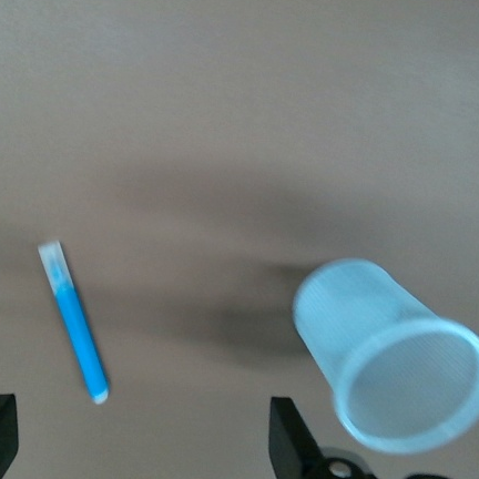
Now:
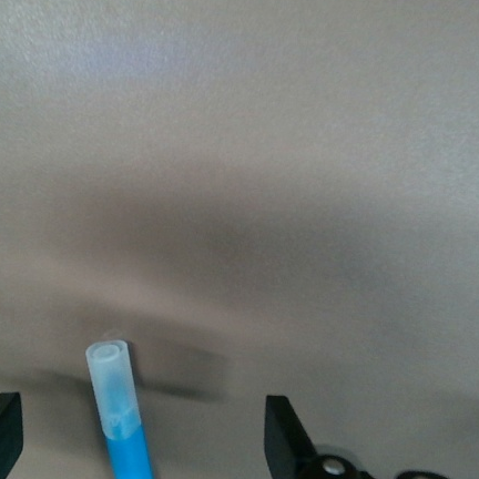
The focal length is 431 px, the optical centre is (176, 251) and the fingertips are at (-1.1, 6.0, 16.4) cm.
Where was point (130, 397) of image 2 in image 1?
[64, 270]
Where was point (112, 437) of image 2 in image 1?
[58, 295]
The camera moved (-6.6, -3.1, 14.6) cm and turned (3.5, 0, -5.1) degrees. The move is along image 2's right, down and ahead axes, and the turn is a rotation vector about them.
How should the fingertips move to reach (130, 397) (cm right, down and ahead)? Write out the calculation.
Same point in image 1: (64, 270)
Lens distortion: small
With the camera's turn undone = (64, 270) rotated by (-3.5, 0, 5.1) degrees = (61, 286)
Disparity in y = 286 - 397 = -111 px
Pixels from centre = 286 - 251 = 35 px
Depth = (focal length * move down - pixels from centre * move ahead) / disparity = (431 * (-3.1) - 35 * 14.6) / (-111) = (-1336.1 - 511) / (-111) = -1847.1 / (-111) = 16.6 cm
Right of the camera = (x - centre x) * depth / focal length = (130 - 176) * 16.6 / 431 = -1.8 cm
Down from the camera = (y - centre y) * depth / focal length = (397 - 251) * 16.6 / 431 = 5.6 cm
From the fingertips = (right, down, depth) - fingertips = (-1.8, 5.6, 16.6) - (-1.1, 6.0, 16.4) = (-0.7, -0.4, 0.2) cm
If I closed now, would that point be between the fingertips? yes
